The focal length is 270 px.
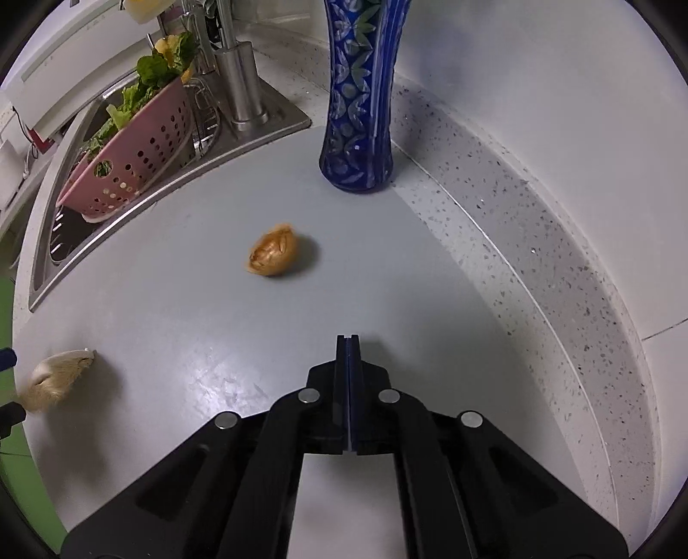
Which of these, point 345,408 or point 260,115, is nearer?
point 345,408

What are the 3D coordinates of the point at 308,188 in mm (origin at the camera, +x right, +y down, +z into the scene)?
(-28, -70, 193)

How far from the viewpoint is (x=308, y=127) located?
22.5cm

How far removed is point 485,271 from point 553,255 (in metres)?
0.05

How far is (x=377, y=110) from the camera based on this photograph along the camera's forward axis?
0.13m

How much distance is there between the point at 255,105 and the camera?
0.677 ft

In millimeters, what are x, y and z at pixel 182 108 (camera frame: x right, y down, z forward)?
(-186, -199, 216)

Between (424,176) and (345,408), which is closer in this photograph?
(345,408)

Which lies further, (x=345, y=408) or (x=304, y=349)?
(x=304, y=349)

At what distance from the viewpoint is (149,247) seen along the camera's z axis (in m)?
0.17

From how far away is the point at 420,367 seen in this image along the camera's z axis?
0.476ft

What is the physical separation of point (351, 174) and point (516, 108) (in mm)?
120

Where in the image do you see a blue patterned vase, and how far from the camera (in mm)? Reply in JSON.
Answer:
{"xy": [358, 94], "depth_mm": 119}

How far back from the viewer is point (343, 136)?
15.1 cm

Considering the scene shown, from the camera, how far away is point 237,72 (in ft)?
0.54

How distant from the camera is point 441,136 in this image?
16.1 cm

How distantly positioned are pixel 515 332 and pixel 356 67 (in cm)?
18.7

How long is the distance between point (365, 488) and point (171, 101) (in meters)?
0.37
